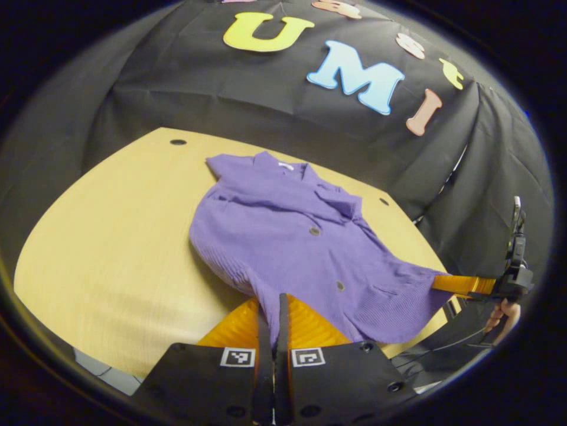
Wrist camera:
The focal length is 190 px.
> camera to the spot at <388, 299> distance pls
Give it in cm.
Approximately 30.3 cm.
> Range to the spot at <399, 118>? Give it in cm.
Maybe 65.9 cm.
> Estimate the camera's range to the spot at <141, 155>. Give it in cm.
42.4 cm or so.
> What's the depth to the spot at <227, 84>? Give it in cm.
It's 57.0 cm away.
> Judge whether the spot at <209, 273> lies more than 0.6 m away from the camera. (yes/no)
no
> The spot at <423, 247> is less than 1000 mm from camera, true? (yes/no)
yes
